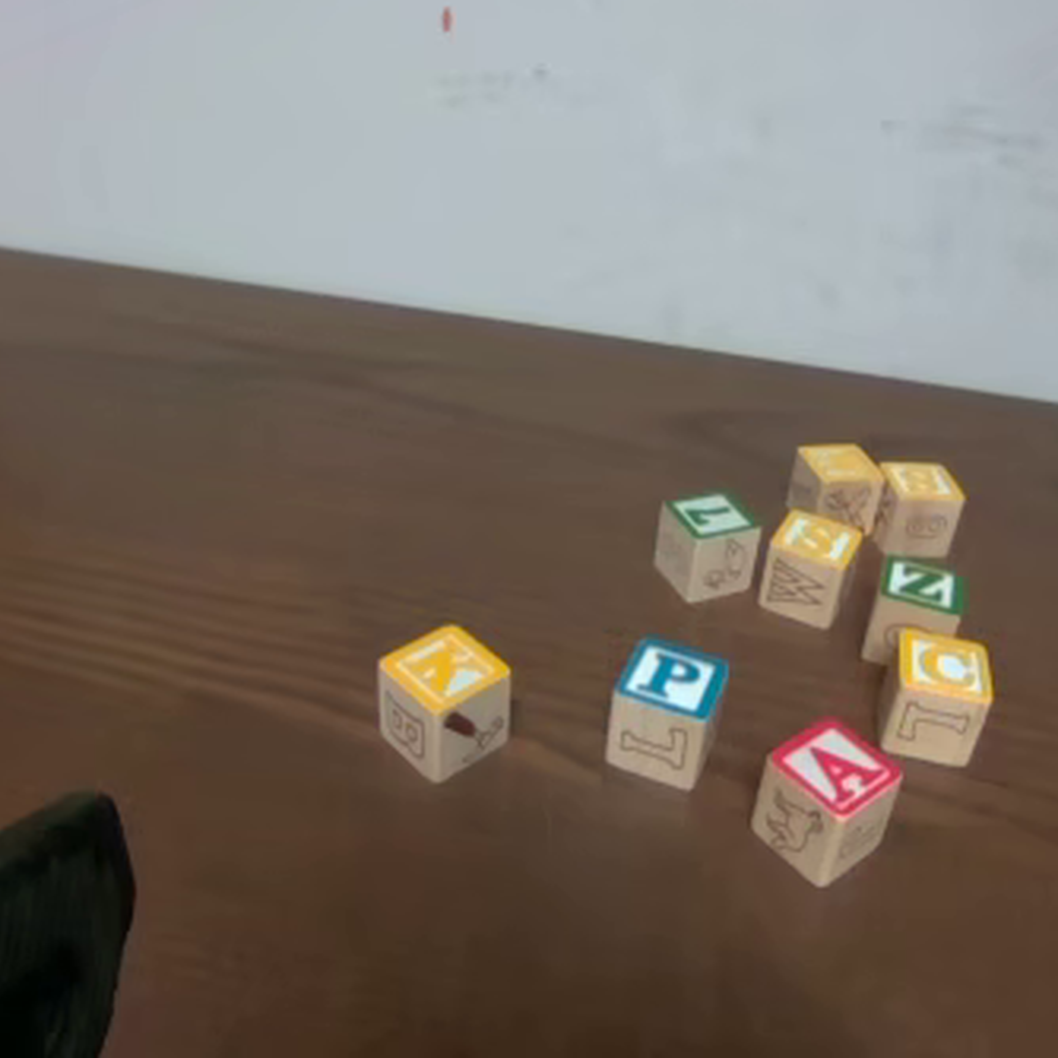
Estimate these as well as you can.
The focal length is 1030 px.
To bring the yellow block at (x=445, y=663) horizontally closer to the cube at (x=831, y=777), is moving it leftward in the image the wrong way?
yes
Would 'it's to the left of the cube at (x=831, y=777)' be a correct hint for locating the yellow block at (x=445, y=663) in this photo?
yes
